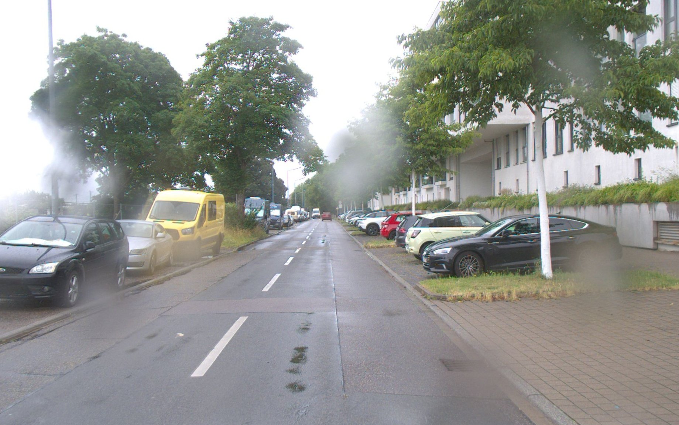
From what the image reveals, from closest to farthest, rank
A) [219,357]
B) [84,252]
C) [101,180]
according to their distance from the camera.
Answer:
[219,357] < [84,252] < [101,180]

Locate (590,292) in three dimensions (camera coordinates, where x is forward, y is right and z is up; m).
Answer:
(10.68, 4.50, -1.38)

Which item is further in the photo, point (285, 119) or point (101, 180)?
point (101, 180)

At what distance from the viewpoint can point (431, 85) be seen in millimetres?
10956

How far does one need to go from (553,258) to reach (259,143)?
986 inches

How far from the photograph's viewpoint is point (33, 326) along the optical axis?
900cm

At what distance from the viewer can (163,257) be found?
1735 cm

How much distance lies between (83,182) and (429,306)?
5295 cm

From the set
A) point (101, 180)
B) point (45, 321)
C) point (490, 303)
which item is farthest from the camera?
point (101, 180)

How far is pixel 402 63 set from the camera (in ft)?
35.3

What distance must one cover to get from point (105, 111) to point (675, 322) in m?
46.2

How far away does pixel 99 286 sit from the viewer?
40.1ft

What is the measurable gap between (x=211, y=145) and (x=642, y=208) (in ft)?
83.3

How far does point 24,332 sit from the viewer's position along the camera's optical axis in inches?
340

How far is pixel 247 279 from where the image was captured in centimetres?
1477

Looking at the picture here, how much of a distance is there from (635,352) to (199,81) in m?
33.0

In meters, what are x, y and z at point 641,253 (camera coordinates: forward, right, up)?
(17.61, 8.95, -1.15)

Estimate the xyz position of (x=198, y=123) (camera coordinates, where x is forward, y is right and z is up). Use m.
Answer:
(34.26, -8.08, 4.83)

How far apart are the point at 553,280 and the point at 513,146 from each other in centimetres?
3181

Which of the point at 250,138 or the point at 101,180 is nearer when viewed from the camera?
the point at 250,138

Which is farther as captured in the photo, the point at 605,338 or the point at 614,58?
the point at 614,58

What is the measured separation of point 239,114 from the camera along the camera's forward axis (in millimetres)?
35516

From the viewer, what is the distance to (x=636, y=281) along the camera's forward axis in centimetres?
1150
